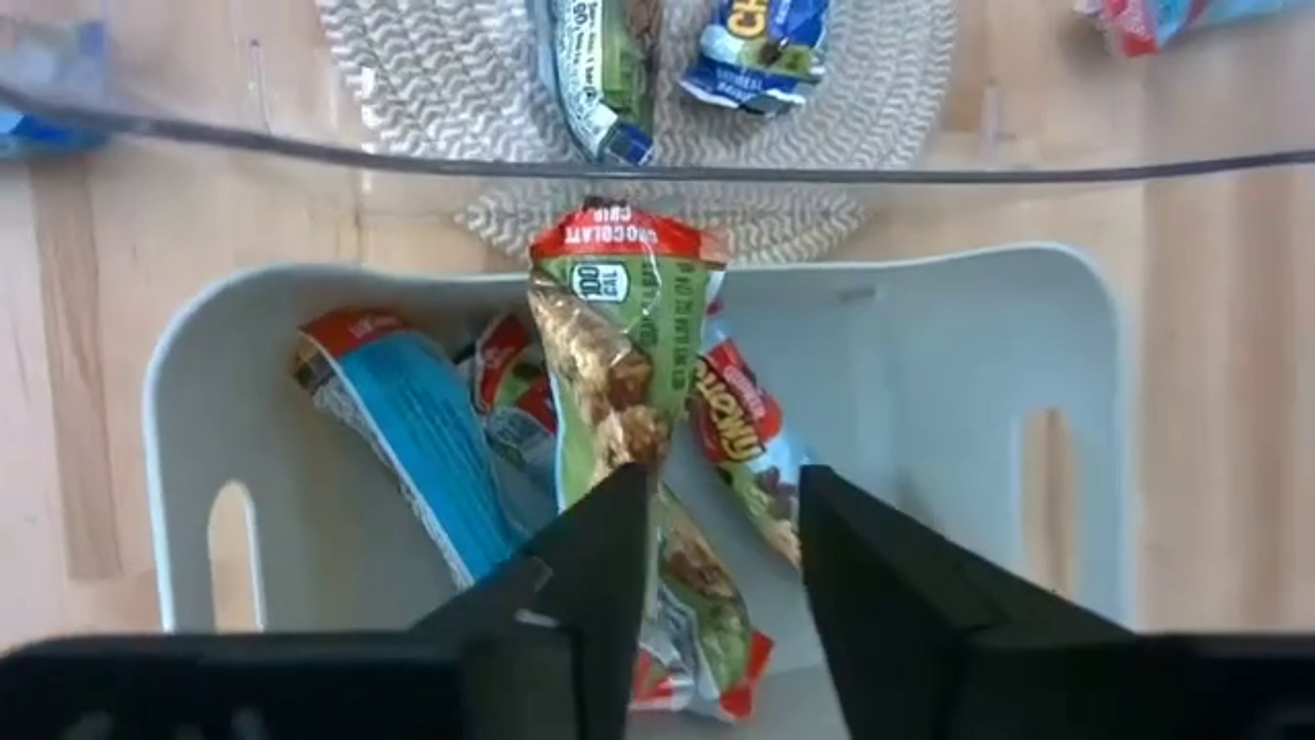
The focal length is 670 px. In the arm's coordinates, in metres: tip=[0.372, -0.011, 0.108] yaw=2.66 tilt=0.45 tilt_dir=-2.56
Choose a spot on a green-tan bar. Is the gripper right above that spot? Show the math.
Green-tan bar: at (615, 352)
Spot straight below the gripper: (624, 450)
Gap right in the picture ≈ -0.015 m
Gap up in the picture ≈ 0.025 m
Picture right, in the arm's axes = (cos(yaw), sin(yaw)) = (cos(2.66), sin(2.66)) = (-0.886, 0.463)
Picture up, in the arm's axes = (-sin(yaw), cos(yaw)) = (-0.463, -0.886)
Move = gap right × picture right + gap up × picture up = -0.015 × (-0.886, 0.463) + 0.025 × (-0.463, -0.886) = (0.002, -0.029) m
New position = tip + move = (0.372, -0.011) + (0.002, -0.029) = (0.374, -0.040) m
Length of the move = √(0.002² + (-0.029)²) = 0.029 m
Lined up (within 0.02 m)? 0.029 ≥ 0.02, so no
